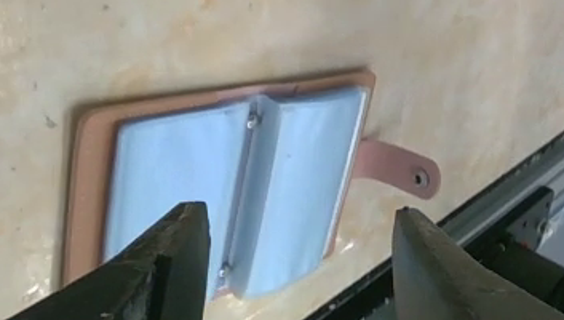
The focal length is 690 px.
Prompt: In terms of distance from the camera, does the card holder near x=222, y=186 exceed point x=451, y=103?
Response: No.

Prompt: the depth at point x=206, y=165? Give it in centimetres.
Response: 27.0

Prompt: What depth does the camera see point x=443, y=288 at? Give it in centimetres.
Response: 9.7

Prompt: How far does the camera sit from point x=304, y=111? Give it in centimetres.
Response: 29.1

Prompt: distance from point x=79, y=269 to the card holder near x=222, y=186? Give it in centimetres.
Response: 6.4

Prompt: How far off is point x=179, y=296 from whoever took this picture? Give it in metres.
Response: 0.116

